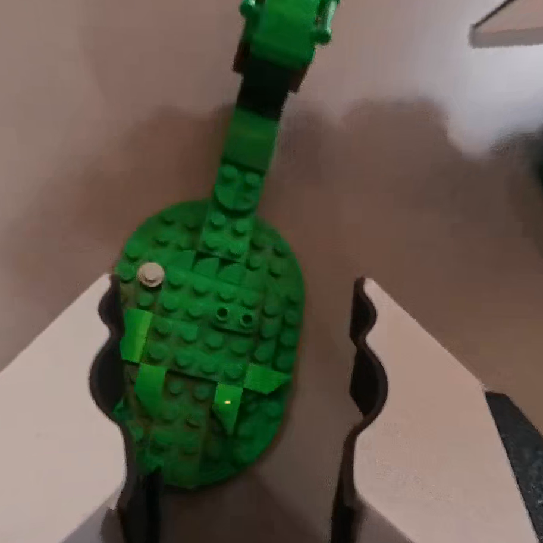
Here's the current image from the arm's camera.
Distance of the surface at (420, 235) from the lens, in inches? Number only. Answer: 7.5
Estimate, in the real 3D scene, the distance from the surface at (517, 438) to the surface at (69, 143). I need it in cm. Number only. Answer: 15.9
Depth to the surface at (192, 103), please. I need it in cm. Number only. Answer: 18.6
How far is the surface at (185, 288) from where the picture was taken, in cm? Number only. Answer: 15.1
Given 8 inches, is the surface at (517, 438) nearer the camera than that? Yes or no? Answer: Yes.
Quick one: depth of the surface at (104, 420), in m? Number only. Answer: 0.079
